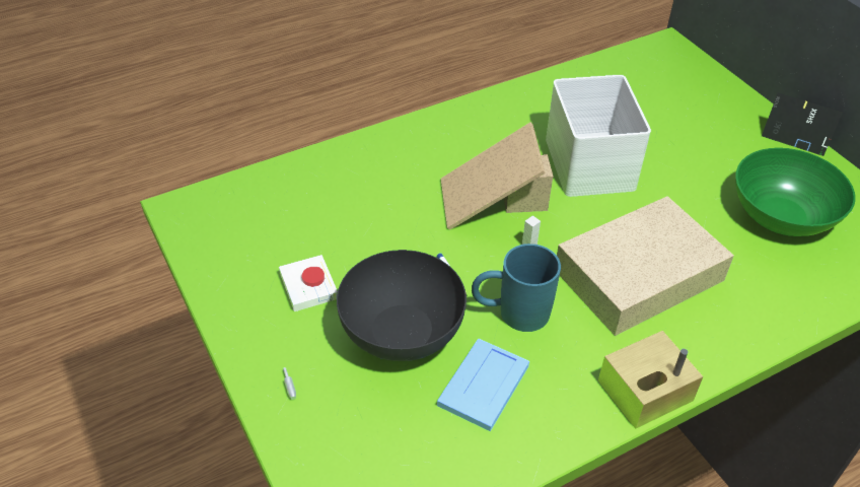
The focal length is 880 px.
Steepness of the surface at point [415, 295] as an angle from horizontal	35 deg
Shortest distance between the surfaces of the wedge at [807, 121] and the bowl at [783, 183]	0.096 meters
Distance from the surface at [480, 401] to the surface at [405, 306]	0.181 meters
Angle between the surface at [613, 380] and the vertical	0 deg
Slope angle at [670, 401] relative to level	90 deg
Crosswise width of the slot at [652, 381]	0.018 meters
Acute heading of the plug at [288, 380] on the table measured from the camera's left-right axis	70 deg
